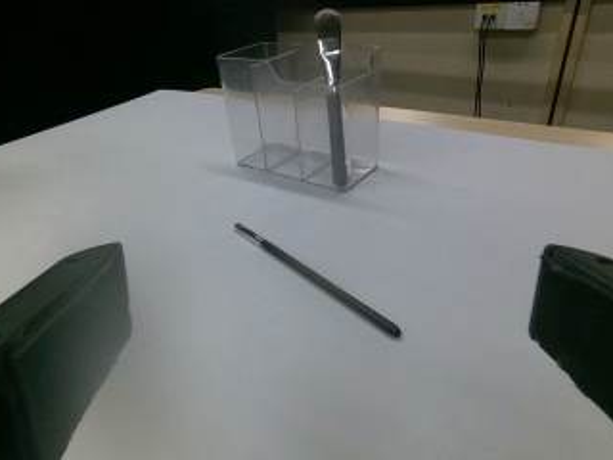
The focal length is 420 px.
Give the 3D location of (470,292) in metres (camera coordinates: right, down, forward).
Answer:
(0.089, 0.034, 0.229)

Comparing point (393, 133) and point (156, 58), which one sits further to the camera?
point (156, 58)

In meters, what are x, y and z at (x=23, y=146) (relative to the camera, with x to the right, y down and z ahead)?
(-0.359, -0.106, 0.511)

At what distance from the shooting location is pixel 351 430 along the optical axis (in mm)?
169

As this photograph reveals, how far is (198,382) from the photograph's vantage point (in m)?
0.194

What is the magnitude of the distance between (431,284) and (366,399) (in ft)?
0.274

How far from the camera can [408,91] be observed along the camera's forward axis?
1.540 metres

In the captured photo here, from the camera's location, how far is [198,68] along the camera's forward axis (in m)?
1.159

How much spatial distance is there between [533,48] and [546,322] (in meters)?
1.464

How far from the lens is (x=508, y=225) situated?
278 mm

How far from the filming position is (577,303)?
74 mm

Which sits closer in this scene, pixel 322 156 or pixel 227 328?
pixel 227 328

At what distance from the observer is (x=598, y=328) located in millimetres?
70

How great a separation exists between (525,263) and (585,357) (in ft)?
0.618

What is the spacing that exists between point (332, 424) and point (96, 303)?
13.1 centimetres

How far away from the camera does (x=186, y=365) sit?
203mm

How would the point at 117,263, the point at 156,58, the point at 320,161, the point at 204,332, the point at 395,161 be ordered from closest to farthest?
1. the point at 117,263
2. the point at 204,332
3. the point at 320,161
4. the point at 395,161
5. the point at 156,58

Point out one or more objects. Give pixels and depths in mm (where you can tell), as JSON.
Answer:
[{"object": "thin black brush", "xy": [317, 280], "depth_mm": 244}, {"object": "dark makeup brush", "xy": [332, 96], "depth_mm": 295}, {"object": "clear plastic organizer", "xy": [299, 115]}]
